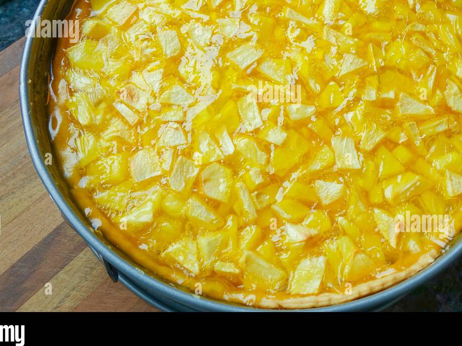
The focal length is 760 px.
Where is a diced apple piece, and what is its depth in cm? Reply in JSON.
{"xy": [262, 272], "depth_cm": 38.0}
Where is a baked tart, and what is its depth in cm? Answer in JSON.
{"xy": [276, 104], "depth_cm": 41.1}
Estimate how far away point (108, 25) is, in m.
0.434
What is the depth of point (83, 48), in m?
0.427
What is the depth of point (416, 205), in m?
0.401
